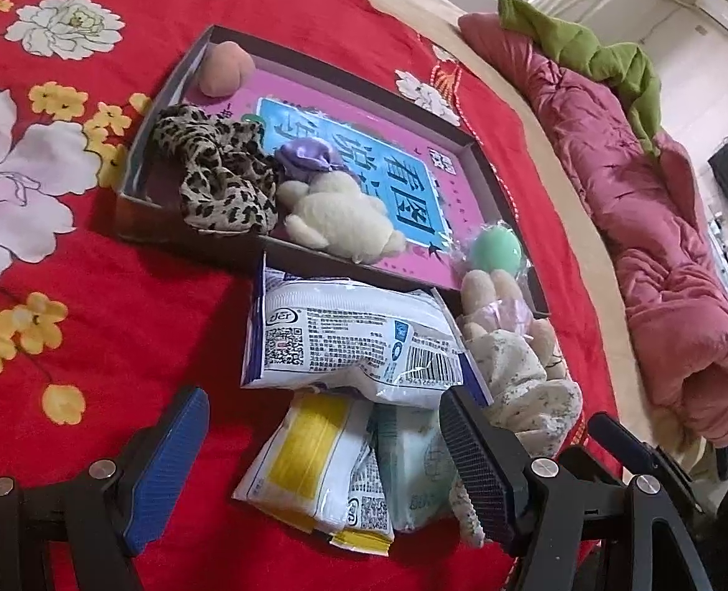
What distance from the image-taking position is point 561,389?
0.484 ft

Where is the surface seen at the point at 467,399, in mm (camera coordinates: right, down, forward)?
(30, 30, 106)

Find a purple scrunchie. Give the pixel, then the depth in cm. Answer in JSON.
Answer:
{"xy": [303, 158], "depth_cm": 20.8}

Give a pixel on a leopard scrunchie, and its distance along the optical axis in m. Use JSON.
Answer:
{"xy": [216, 174], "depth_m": 0.158}

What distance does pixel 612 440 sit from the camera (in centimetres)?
19.9

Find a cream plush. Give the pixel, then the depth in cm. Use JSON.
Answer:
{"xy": [335, 218], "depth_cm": 18.2}

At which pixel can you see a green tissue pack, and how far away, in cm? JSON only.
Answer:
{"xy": [415, 473], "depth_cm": 16.6}

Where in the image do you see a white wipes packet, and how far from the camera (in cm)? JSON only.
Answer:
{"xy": [353, 342], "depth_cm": 14.1}

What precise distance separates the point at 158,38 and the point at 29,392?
11.25 inches

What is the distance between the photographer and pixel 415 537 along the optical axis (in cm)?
17.4

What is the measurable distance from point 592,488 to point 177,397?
0.365 feet

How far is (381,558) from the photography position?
0.159 metres

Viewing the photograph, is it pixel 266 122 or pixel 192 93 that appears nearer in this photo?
pixel 192 93

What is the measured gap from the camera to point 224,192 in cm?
15.1

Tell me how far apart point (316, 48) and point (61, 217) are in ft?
1.111

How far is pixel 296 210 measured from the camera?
7.28 inches

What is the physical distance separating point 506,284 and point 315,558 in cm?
18.2

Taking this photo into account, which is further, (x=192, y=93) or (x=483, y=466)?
(x=192, y=93)

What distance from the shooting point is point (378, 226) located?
0.195 meters

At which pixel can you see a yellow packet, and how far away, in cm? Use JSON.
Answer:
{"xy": [310, 460], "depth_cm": 14.6}

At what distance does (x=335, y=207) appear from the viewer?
0.185m

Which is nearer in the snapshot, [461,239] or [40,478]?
[40,478]

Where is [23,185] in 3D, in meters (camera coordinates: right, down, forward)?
(-0.167, -0.055, 0.128)
